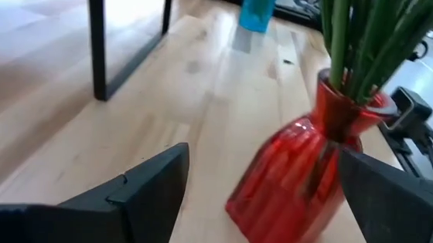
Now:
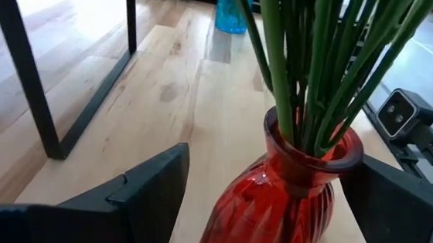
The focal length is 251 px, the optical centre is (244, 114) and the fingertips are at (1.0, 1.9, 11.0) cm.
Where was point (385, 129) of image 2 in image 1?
[385, 123]
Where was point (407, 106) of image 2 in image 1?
[406, 102]
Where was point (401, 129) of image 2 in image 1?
[399, 122]
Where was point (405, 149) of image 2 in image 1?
[401, 142]
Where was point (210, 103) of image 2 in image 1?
[230, 81]
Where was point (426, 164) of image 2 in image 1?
[418, 155]
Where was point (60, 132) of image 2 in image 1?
[107, 78]
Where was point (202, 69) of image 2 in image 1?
[225, 54]
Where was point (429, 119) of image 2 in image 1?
[424, 115]
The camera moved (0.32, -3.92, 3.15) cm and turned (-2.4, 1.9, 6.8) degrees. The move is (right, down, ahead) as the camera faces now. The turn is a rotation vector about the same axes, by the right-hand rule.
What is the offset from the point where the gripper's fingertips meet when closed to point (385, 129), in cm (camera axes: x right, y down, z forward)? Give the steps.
In image 1: (385, 123)
Lens distortion: small
With the camera's turn undone = (385, 123) rotated by (2.4, -1.9, -6.8) degrees = (374, 96)
Parallax in y = 96 − 129 = -33 px
Pixels from centre = 96 − 114 = -18 px
Depth = (focal length × move down − pixels from centre × move ahead) ÷ parallax = (251 × (-3.92) − (-18) × 3.15) ÷ (-33) = (-983.92 − (-56.7)) ÷ (-33) = -927.22 ÷ (-33) = 28.1 cm
Right of the camera = (x − centre x) × depth ÷ focal length = (385 − 244) × 28.1 ÷ 251 = 15.8 cm
Down from the camera = (y − centre y) × depth ÷ focal length = (129 − 114) × 28.1 ÷ 251 = 1.7 cm
From the fingertips = (right, down, depth) − fingertips = (15.8, 1.7, 28.1) − (1.0, 1.9, 11.0) = (14.8, -0.2, 17.1) cm
Would closing now pinch that exact spot? no
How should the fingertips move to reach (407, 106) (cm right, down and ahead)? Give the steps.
In image 1: (406, 102)
Lens distortion: small
With the camera's turn undone = (406, 102) rotated by (2.4, -1.9, -6.8) degrees = (392, 73)
Parallax in y = 73 − 106 = -33 px
Pixels from centre = 73 − 114 = -41 px
Depth = (focal length × move down − pixels from centre × move ahead) ÷ parallax = (251 × (-3.92) − (-41) × 3.15) ÷ (-33) = (-983.92 − (-129.15)) ÷ (-33) = -854.77 ÷ (-33) = 25.9 cm
Right of the camera ≈ 17.0 cm
Down from the camera ≈ -0.8 cm
From the fingertips = (right, down, depth) − fingertips = (17.0, -0.8, 25.9) − (1.0, 1.9, 11.0) = (16.0, -2.7, 14.9) cm
Would closing now pinch that exact spot? no
